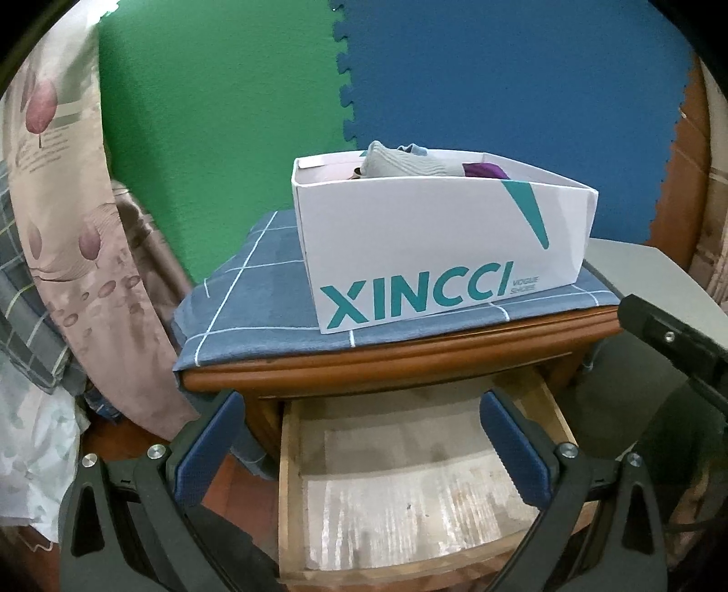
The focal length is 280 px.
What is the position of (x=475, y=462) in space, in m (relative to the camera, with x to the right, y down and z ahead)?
(0.153, 0.209, 0.318)

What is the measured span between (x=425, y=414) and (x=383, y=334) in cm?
24.2

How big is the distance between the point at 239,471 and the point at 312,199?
657mm

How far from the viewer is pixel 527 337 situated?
0.688 feet

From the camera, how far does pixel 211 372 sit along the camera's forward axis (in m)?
0.199

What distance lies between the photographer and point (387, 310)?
0.214 metres

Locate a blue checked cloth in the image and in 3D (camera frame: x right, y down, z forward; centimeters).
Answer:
(255, 301), at (-10.3, -0.8, 25.6)

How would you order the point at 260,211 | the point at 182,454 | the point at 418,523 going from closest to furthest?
1. the point at 182,454
2. the point at 418,523
3. the point at 260,211

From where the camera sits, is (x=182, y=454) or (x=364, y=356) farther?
(x=364, y=356)

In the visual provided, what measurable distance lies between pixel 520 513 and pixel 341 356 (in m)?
0.318

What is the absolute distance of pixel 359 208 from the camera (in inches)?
6.38

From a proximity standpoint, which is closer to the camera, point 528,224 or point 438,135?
point 528,224

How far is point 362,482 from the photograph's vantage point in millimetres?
312

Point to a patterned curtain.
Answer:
(82, 228)

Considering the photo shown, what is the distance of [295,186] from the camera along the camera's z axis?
0.492 feet

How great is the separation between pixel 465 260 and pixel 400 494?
288 mm

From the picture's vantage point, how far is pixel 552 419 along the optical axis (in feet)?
0.968

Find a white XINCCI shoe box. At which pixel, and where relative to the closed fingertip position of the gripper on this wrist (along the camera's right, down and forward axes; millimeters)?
(437, 246), offset (53, -79, 58)

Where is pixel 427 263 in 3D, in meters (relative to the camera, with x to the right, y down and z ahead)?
(0.047, -0.033, 0.196)

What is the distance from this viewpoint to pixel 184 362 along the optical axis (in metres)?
0.193
